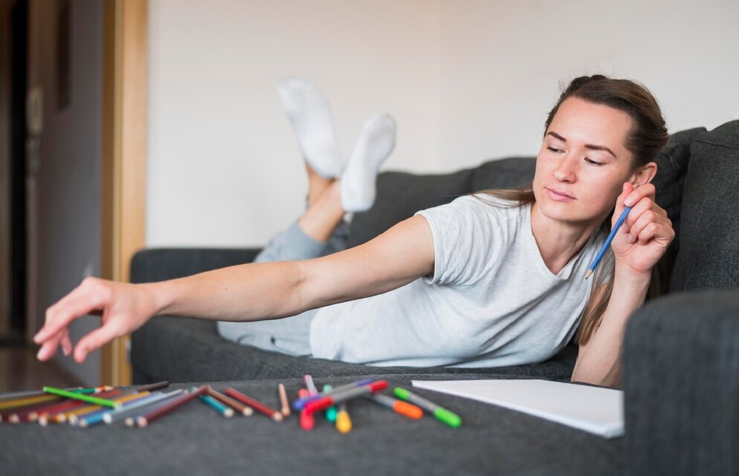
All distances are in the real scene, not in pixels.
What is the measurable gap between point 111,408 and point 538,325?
87 centimetres

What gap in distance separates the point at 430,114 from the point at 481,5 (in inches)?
20.1

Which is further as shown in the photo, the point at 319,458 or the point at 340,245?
the point at 340,245

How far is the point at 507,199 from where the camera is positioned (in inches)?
54.1

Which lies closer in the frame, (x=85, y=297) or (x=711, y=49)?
(x=85, y=297)

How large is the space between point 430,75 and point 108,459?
2542mm

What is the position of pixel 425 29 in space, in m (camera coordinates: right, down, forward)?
(0.23, -0.85, 3.00)

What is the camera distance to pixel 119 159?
246 centimetres

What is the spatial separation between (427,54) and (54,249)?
6.70ft

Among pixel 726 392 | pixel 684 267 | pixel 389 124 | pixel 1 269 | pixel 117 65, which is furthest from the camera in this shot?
pixel 1 269

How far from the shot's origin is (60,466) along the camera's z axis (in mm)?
650

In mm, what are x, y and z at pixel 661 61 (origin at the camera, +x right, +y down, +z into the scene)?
(737, -446, 1862)

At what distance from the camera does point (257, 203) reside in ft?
8.80

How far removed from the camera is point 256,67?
105 inches

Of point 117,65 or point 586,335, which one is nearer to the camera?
point 586,335

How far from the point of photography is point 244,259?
231cm

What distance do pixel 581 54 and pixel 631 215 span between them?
101 centimetres

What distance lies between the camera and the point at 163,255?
2.19m

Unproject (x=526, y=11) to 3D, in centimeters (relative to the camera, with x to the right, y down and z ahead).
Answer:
(51, -74, 240)

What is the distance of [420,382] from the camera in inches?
39.8

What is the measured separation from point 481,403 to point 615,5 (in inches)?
58.6

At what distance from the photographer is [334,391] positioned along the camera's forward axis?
2.81 ft

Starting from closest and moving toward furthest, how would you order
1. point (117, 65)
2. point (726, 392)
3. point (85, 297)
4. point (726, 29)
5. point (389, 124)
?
point (726, 392) < point (85, 297) < point (726, 29) < point (389, 124) < point (117, 65)
